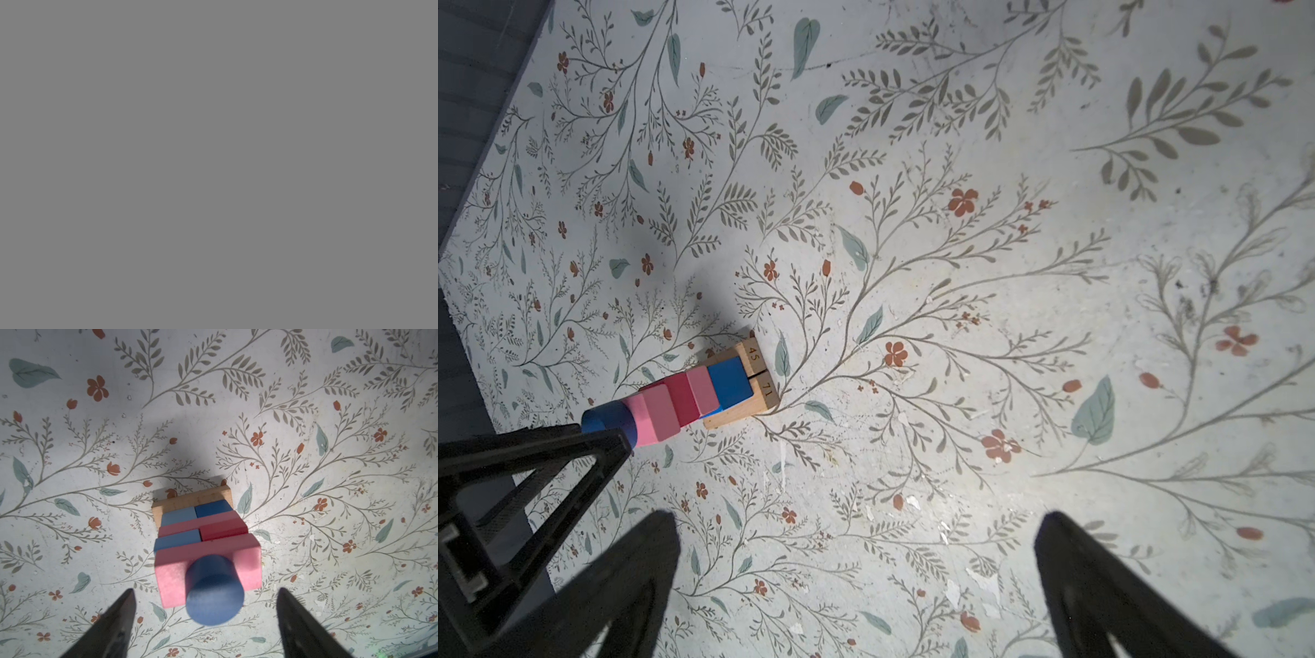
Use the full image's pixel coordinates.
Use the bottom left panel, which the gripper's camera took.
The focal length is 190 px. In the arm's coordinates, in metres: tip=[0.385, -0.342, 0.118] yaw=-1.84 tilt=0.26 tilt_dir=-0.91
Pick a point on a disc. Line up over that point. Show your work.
Disc: pixel (214, 593)
Going straight down, the gripper lands at: (204, 600)
Error right in the image ~ 0.005 m
Error up in the image ~ 0.005 m
Image right, in the arm's axes = (cos(yaw), sin(yaw)) = (cos(-1.84), sin(-1.84)) = (-0.266, -0.964)
Image up, in the arm's axes = (-sin(yaw), cos(yaw)) = (0.964, -0.266)
Move = error right * image right + error up * image up = 0.005 * (-0.266, -0.964) + 0.005 * (0.964, -0.266) = (0.003, -0.006) m
Target = tip + move = (0.385, -0.342) + (0.003, -0.006) = (0.388, -0.348) m
Distance to move = sqrt(0.003**2 + (-0.006)**2) = 0.007 m
Lined up before the move (within 0.02 m)? 0.007 < 0.02, so yes
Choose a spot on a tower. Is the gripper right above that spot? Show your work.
Tower: pixel (209, 548)
Going straight down, the gripper lands at: (204, 600)
Error right in the image ~ 0.007 m
Error up in the image ~ 0.017 m
Image right, in the arm's axes = (cos(yaw), sin(yaw)) = (cos(-1.84), sin(-1.84)) = (-0.266, -0.964)
Image up, in the arm's axes = (-sin(yaw), cos(yaw)) = (0.964, -0.266)
Move = error right * image right + error up * image up = 0.007 * (-0.266, -0.964) + 0.017 * (0.964, -0.266) = (0.015, -0.011) m
Target = tip + move = (0.385, -0.342) + (0.015, -0.011) = (0.400, -0.353) m
Distance to move = sqrt(0.015**2 + (-0.011)**2) = 0.019 m
Lined up (within 0.02 m)? 0.019 < 0.02, so yes
